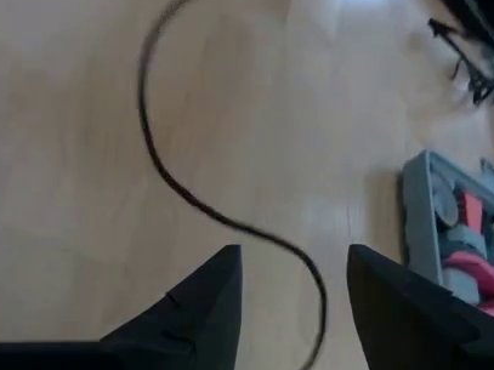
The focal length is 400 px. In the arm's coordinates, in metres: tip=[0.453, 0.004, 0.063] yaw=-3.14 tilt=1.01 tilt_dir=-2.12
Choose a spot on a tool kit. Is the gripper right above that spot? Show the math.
Tool kit: pixel (475, 250)
Where the gripper would land: (182, 294)
Offset right in the picture ~ 0.216 m
Offset up in the picture ~ 0.054 m
Picture right, in the arm's axes = (cos(yaw), sin(yaw)) = (cos(-3.14), sin(-3.14)) = (-1.000, -0.002)
Picture up, in the arm's axes = (-sin(yaw), cos(yaw)) = (0.002, -1.000)
Move = offset right * picture right + offset up * picture up = 0.216 * (-1.000, -0.002) + 0.054 * (0.002, -1.000) = (-0.216, -0.054) m
Goal = tip + move = (0.453, 0.004) + (-0.216, -0.054) = (0.237, -0.050) m
Distance to move = sqrt((-0.216)**2 + (-0.054)**2) = 0.223 m
Lined up (within 0.02 m)? 0.223 >= 0.02, so no
